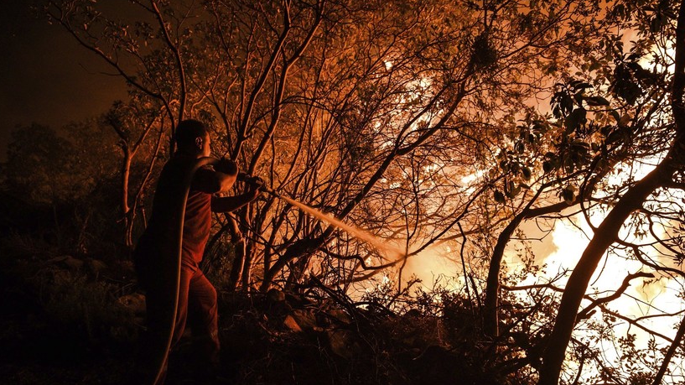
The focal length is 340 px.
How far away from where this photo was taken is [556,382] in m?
3.50

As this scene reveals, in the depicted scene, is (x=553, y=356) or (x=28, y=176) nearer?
(x=553, y=356)

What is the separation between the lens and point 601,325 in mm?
4889

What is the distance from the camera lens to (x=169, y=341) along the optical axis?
8.39 ft

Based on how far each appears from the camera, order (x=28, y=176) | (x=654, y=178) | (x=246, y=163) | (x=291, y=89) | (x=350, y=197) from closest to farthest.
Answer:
1. (x=654, y=178)
2. (x=350, y=197)
3. (x=246, y=163)
4. (x=291, y=89)
5. (x=28, y=176)

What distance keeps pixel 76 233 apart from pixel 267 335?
7498 millimetres

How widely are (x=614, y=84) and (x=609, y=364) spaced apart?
13.5 feet

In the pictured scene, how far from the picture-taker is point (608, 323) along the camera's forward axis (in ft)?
15.8

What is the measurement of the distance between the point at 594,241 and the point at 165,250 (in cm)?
411

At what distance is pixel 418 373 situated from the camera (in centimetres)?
383

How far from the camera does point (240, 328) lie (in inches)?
160

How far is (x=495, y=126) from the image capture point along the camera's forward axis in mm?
5818

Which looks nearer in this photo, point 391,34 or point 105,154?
point 391,34

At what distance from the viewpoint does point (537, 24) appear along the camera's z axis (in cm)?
529

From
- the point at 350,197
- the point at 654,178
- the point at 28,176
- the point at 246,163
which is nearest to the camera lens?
the point at 654,178

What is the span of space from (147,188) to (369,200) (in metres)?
7.68

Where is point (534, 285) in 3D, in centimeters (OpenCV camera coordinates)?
(288, 140, 507)

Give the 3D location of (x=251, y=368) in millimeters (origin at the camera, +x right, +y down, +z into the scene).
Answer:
(-879, 1695, 3236)

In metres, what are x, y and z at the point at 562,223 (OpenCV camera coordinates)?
(3.73, 0.53, 5.73)

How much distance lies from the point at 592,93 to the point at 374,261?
17.1 ft

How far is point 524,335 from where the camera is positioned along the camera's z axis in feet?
14.0

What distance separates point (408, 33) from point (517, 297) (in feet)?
17.0

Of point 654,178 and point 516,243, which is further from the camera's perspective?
point 516,243
